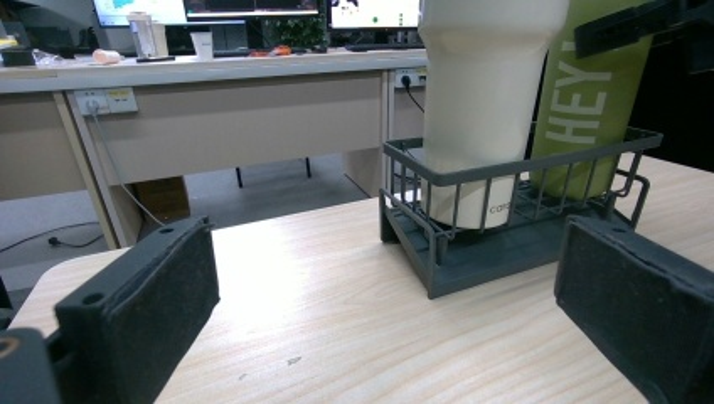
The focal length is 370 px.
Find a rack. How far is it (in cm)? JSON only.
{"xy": [460, 256], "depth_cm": 30.5}
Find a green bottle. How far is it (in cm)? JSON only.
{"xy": [591, 85], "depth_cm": 28.2}
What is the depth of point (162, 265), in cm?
7.0
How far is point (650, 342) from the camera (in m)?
0.067
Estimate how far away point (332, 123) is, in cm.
157.5
